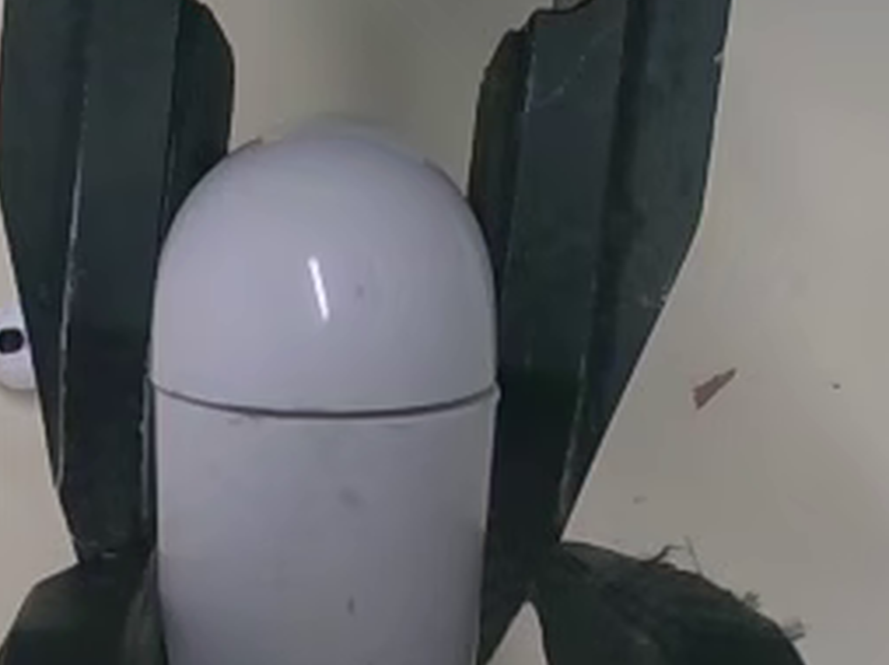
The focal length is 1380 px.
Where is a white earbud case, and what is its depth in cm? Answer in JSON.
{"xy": [323, 516], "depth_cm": 8.2}
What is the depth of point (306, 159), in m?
0.088
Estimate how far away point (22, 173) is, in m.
0.101
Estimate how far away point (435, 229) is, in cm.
8.6
